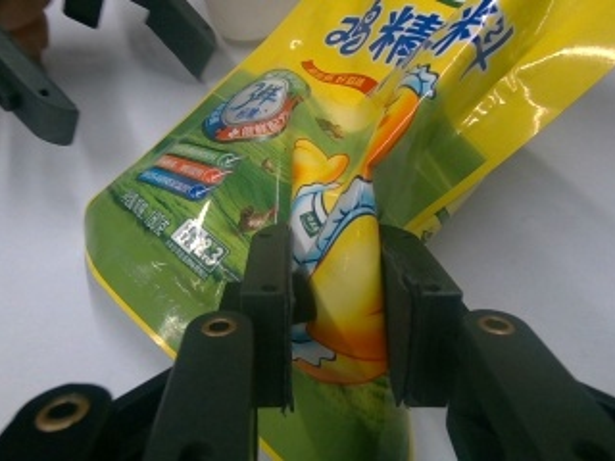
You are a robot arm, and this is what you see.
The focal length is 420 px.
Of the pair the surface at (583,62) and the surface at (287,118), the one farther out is the surface at (287,118).
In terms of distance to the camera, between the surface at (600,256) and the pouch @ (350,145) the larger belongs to the surface at (600,256).
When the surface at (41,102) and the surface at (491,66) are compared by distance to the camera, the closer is the surface at (491,66).
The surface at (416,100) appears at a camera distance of 8.8 cm.
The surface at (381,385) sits 8.0 cm from the camera.
